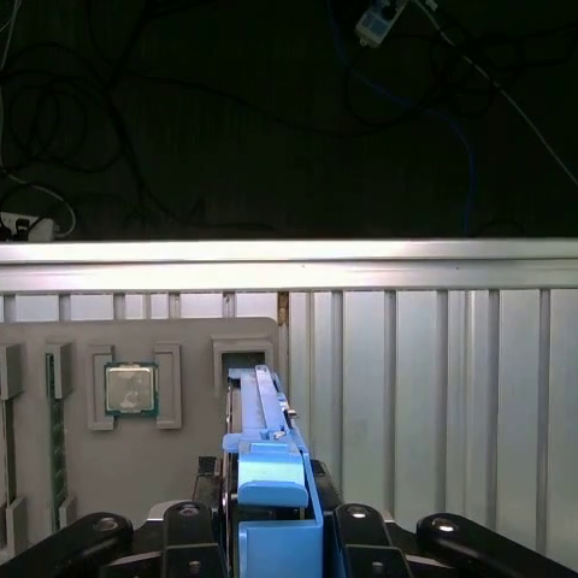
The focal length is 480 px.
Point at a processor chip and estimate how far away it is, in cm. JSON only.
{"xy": [131, 382], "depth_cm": 32.7}
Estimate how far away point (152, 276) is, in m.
0.347
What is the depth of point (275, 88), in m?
1.174
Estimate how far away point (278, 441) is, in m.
0.143
